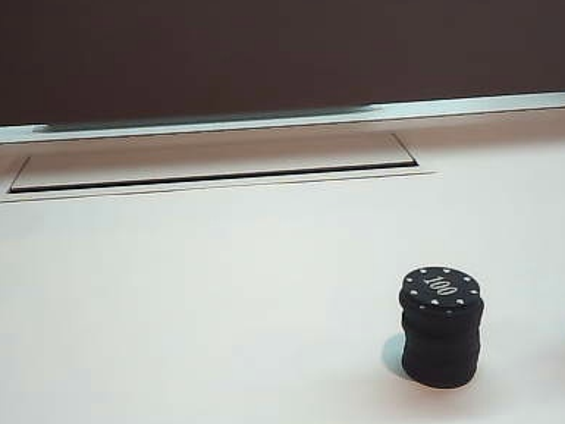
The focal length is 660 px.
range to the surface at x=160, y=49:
67.3 cm
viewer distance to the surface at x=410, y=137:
69.1 cm
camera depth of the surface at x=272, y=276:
45.3 cm
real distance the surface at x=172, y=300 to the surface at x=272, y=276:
7.0 cm
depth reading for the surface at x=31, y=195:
58.6 cm
